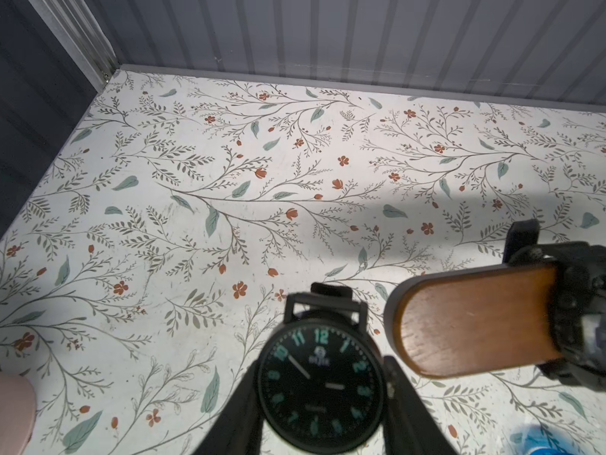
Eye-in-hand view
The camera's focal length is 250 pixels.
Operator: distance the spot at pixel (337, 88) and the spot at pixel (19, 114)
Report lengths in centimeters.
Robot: 47.5 centimeters
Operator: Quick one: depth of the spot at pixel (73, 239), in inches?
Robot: 12.3 inches
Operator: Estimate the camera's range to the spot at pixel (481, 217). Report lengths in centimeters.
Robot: 31.5 centimeters
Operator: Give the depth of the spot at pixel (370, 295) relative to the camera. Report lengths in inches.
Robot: 10.9 inches
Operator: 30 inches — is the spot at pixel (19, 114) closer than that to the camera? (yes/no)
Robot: Yes
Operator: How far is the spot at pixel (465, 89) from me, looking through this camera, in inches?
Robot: 17.2 inches
